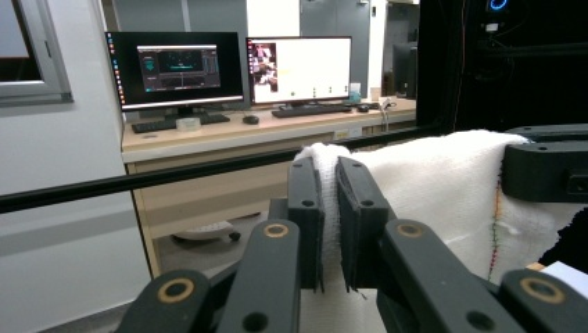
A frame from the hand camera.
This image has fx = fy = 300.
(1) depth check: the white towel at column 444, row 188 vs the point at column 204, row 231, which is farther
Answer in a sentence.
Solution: In terms of distance to the camera, between the white towel at column 444, row 188 and the point at column 204, row 231 the larger belongs to the point at column 204, row 231.
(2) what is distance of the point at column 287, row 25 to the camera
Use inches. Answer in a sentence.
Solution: The estimated depth of the point at column 287, row 25 from the camera is 160.2 in.
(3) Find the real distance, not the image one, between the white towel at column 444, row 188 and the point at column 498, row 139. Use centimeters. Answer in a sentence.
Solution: A straight line from the white towel at column 444, row 188 to the point at column 498, row 139 would be 3.4 cm long.
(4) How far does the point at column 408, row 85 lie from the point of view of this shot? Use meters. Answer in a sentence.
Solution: The range from the camera to the point at column 408, row 85 is 2.146 m.
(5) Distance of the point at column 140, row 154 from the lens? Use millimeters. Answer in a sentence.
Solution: In this image, the depth of the point at column 140, row 154 is roughly 1097 mm.
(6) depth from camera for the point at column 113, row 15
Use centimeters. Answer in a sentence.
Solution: The camera is separated from the point at column 113, row 15 by 146.9 cm.
